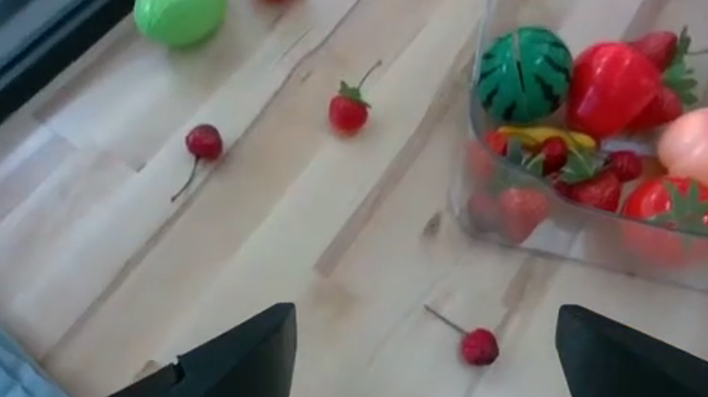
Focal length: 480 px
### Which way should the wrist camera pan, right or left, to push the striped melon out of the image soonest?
left

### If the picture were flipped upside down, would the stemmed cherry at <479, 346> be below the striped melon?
no

